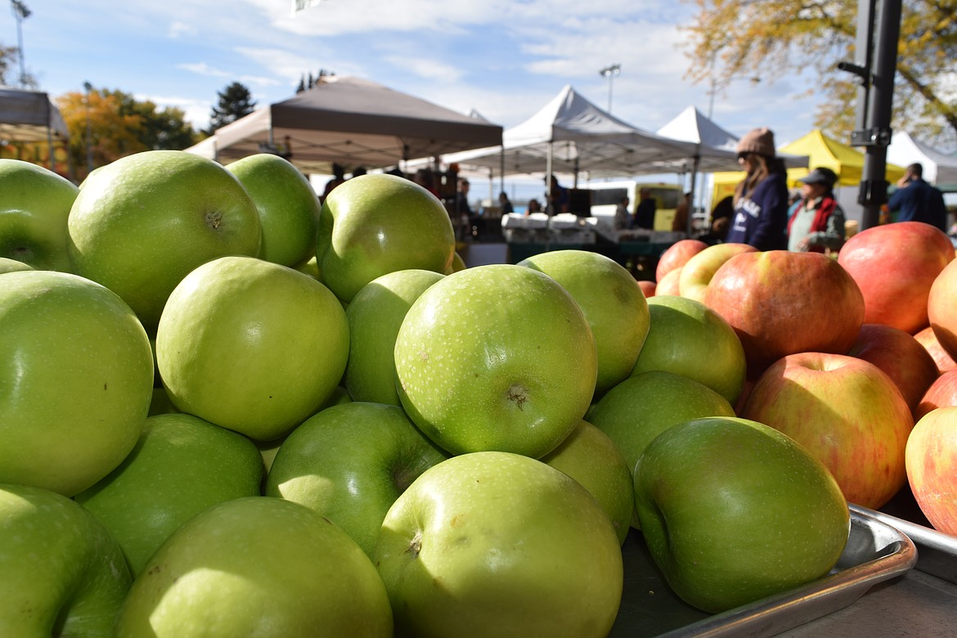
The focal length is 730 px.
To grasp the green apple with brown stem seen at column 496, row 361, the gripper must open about 0.076 metres.
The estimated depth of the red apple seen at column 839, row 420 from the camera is 0.336 metres.
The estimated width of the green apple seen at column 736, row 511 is 0.082 metres.
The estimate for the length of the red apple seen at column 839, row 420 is 0.081 metres.
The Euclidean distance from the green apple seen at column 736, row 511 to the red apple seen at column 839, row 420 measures 0.103 metres.
